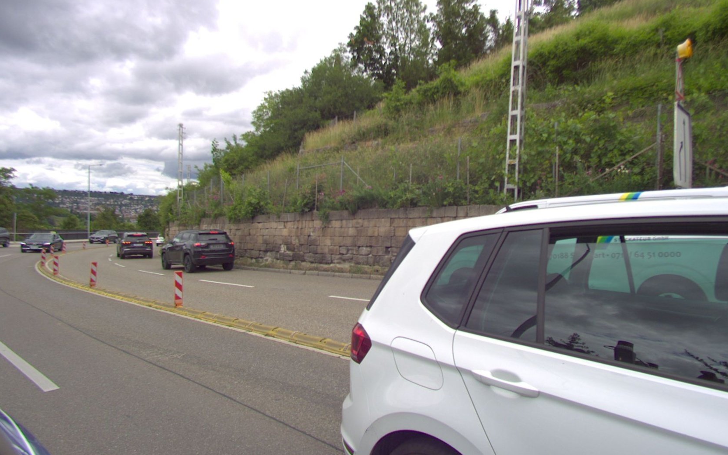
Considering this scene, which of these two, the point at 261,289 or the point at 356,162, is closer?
the point at 261,289

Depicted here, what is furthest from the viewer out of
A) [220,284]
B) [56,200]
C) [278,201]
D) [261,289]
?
[56,200]

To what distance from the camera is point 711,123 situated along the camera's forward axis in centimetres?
952

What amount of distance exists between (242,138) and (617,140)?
29.3 metres

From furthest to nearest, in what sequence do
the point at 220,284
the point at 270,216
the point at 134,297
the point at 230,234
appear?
the point at 270,216, the point at 230,234, the point at 220,284, the point at 134,297

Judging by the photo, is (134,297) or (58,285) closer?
(134,297)

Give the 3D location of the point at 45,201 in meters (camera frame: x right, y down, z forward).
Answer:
(-44.54, -3.62, 61.60)

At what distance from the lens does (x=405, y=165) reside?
16.1m

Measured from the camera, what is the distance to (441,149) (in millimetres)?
14773

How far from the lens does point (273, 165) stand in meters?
26.9

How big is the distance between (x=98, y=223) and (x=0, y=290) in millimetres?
67000

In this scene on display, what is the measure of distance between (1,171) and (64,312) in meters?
58.4

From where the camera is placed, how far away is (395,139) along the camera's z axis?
2018cm

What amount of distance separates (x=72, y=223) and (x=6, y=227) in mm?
9458

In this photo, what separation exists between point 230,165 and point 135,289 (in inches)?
884

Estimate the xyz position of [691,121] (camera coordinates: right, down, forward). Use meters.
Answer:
(8.44, -2.66, 11.08)

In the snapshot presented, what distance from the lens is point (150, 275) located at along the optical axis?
16320 millimetres

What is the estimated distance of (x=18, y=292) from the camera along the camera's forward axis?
11.5m

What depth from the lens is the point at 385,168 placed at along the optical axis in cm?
1635

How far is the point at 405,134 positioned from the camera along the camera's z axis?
20.2 meters

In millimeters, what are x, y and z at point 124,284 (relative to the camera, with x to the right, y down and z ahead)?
(-7195, 1677, 13196)

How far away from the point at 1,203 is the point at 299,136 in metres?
46.7

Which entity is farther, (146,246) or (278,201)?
(146,246)
